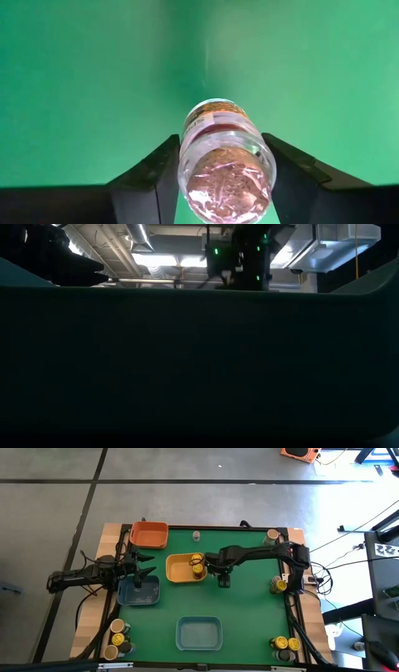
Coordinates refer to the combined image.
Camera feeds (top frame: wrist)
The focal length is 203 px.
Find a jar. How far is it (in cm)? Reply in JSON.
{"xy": [226, 163], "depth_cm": 7.5}
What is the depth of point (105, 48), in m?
0.14
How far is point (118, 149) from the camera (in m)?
0.17
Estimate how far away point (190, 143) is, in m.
0.09
